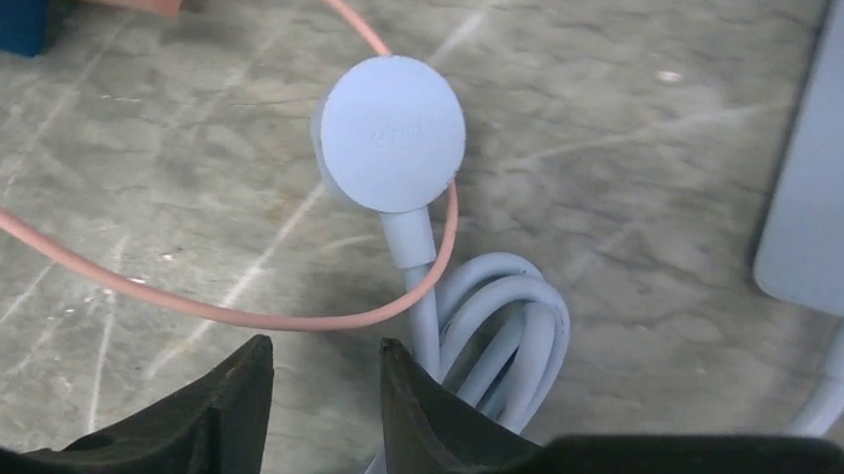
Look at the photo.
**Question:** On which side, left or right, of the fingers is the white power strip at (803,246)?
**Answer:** Right.

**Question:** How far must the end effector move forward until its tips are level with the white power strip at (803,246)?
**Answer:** Around 0.024m.

